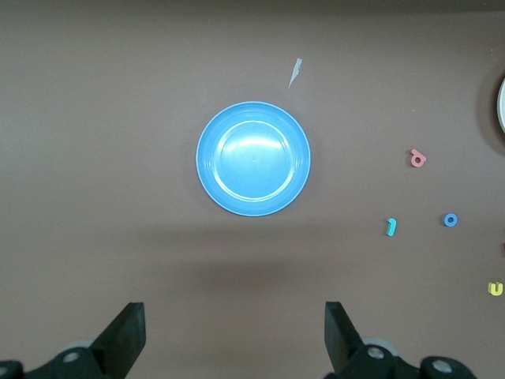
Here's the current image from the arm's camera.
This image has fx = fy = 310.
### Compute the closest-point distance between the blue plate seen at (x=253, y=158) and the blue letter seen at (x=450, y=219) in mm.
275

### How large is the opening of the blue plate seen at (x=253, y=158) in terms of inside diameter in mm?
183

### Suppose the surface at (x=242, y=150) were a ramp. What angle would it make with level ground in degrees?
2

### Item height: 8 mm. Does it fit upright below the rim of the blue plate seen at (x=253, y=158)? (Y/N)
Y.

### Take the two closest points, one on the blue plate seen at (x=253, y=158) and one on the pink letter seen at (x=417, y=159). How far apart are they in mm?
190

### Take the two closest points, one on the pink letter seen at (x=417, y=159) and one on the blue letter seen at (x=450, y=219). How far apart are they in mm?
106

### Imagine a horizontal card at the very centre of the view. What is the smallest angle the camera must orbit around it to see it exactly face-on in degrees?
4

